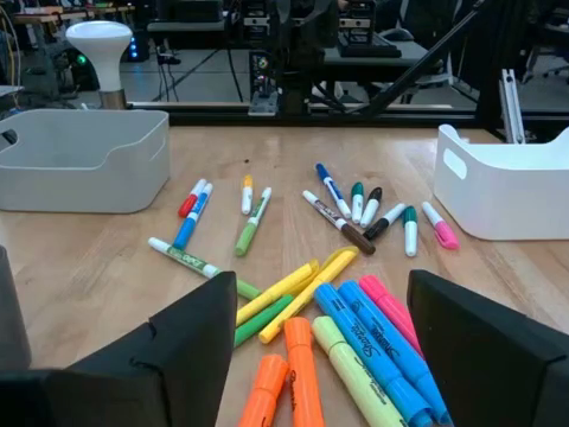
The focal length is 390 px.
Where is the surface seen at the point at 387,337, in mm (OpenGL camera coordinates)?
(69, -83, -257)

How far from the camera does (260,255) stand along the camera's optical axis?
1.216 feet

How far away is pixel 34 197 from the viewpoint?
16.54 inches

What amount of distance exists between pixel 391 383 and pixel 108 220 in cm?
34.1

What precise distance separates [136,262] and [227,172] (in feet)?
0.723

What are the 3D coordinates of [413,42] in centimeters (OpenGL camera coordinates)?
(40.1, 53.5, -119.7)

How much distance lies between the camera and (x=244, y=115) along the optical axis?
28.50 inches

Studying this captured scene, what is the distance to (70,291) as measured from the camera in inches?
12.68

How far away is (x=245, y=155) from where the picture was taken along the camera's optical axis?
23.61 inches

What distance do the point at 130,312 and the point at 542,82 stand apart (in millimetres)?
4468

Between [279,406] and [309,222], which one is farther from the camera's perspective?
[309,222]

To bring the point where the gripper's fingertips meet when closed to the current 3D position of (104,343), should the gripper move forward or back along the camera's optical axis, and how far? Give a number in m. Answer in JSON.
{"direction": "forward", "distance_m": 0.163}

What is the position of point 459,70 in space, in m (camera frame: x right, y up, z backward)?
(0.354, 0.290, -0.776)

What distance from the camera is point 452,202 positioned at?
42.8 centimetres

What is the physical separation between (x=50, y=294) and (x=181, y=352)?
31.2 centimetres

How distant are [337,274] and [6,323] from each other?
24.5cm

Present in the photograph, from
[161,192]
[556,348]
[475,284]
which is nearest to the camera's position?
[556,348]

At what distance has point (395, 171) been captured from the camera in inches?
21.71

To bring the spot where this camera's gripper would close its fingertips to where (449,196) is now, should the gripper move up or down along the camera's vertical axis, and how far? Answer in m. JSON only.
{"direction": "up", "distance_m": 0.040}

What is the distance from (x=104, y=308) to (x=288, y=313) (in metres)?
0.147

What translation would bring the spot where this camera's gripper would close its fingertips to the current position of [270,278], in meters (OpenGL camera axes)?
(-0.022, -0.037, -0.230)

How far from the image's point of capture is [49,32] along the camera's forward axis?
133.95 inches

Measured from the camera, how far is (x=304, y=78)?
70.5 cm

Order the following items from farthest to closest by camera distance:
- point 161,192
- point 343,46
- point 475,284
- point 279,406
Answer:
1. point 343,46
2. point 161,192
3. point 475,284
4. point 279,406

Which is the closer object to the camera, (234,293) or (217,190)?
(234,293)

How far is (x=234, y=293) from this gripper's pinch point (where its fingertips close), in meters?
0.026
